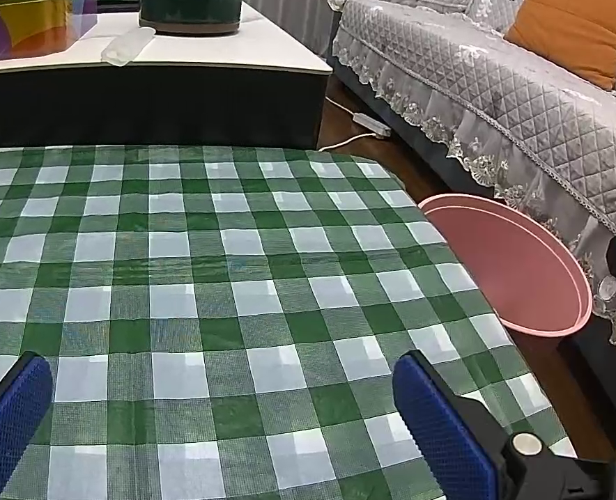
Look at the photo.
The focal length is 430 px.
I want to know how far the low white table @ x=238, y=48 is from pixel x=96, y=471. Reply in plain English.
It's about 45.1 cm.
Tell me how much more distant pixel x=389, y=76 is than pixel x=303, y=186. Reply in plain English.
By about 87.1 cm.
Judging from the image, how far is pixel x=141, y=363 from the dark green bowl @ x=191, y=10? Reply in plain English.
Approximately 44.1 cm.
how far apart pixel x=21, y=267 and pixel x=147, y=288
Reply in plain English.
It's about 10.0 cm.
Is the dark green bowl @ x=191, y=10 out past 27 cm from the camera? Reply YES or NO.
YES.
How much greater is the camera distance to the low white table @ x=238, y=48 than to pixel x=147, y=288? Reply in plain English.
About 18.0 cm.
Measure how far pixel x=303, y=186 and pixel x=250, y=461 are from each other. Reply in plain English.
Just about 28.7 cm.
